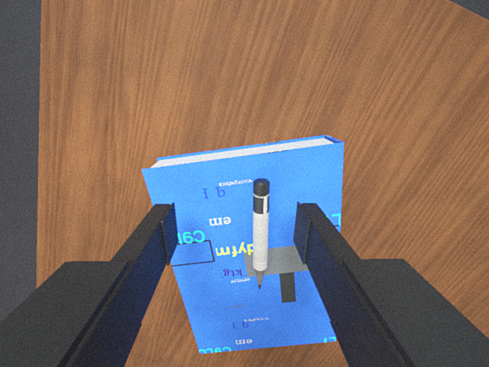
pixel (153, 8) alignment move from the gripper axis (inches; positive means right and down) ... [-2, -4]
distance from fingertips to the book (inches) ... 2
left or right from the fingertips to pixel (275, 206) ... right
